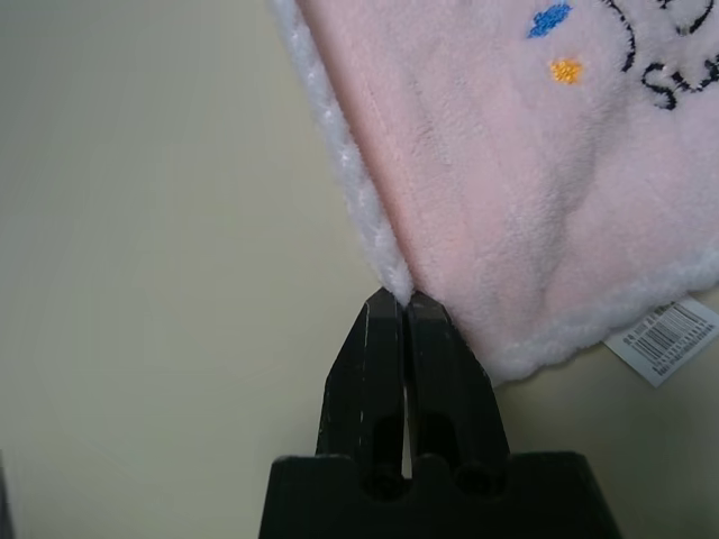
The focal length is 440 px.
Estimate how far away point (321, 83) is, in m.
0.130
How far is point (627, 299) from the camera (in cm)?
11.3
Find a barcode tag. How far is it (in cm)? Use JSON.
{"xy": [664, 340], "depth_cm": 11.4}
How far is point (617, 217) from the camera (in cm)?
11.4
